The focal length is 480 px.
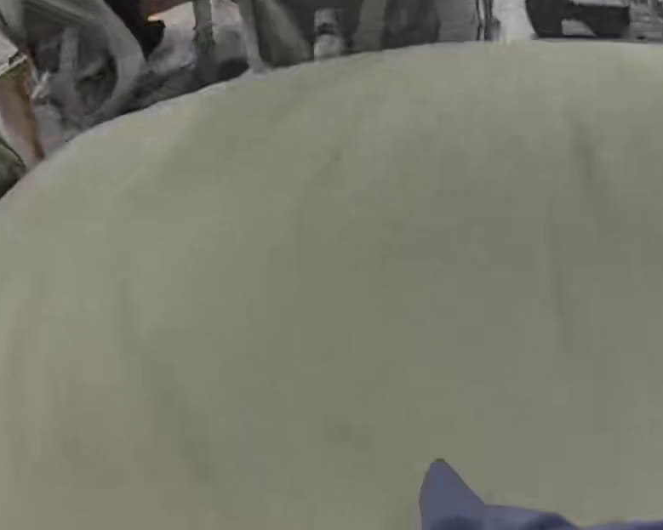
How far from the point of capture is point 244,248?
1.065 feet

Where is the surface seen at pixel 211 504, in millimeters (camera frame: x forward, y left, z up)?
(173, 52, -89)

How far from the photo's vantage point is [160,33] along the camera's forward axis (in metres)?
1.296

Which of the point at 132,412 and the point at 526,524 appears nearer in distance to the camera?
the point at 526,524

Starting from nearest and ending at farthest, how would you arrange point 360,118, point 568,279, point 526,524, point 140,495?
point 526,524 → point 140,495 → point 568,279 → point 360,118

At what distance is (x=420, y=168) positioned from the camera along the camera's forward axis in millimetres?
357

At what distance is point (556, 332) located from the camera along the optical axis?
0.192 meters

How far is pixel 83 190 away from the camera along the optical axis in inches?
23.53

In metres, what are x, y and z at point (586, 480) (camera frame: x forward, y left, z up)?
(0.133, -0.083, -0.071)

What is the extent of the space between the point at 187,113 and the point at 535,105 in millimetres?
540

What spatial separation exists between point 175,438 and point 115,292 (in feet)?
0.542

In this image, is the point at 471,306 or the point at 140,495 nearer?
the point at 140,495

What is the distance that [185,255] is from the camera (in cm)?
34.4

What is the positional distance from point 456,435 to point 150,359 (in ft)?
0.574

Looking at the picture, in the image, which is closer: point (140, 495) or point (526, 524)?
point (526, 524)

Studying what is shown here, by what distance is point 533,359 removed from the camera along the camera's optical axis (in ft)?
0.600

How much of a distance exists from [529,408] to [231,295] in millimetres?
182

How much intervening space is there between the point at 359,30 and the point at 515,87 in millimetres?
447

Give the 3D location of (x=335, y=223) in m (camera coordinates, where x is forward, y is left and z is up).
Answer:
(0.319, -0.002, 0.027)

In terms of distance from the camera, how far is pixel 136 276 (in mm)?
343

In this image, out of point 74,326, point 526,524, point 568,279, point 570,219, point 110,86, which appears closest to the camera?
point 526,524

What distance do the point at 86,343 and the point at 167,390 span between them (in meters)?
0.100

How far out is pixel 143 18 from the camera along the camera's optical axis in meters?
1.213
